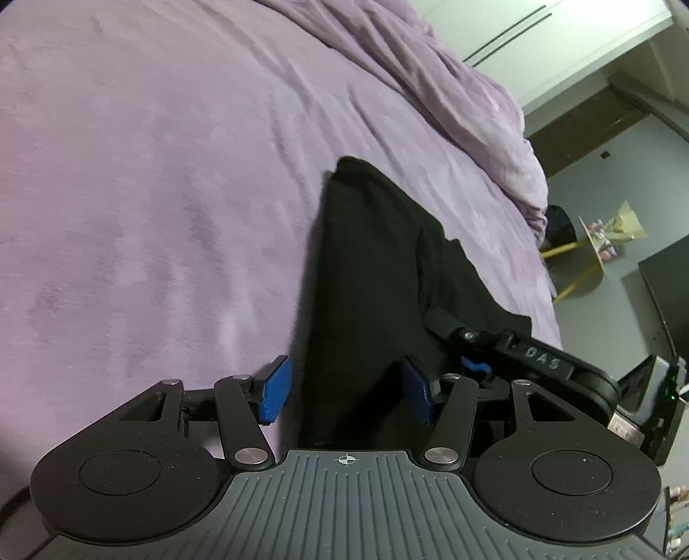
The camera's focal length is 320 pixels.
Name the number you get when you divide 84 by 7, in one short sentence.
84 divided by 7 is 12.
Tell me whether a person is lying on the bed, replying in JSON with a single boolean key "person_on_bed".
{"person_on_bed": false}
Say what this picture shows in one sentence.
A gripper with blue-padded fingers is positioned at a black piece of fabric lying on a bed with light purple bedding.
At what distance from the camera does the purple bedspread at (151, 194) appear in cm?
The purple bedspread at (151, 194) sits about 15.5 centimeters away.
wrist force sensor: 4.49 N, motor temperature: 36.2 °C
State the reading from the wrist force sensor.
4.49 N
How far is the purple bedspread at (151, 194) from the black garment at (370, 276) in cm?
Somewhere around 14.1 centimeters.
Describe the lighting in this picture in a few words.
Soft, fairly dim indoor light
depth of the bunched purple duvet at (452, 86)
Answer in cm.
Roughly 60.5 centimeters.
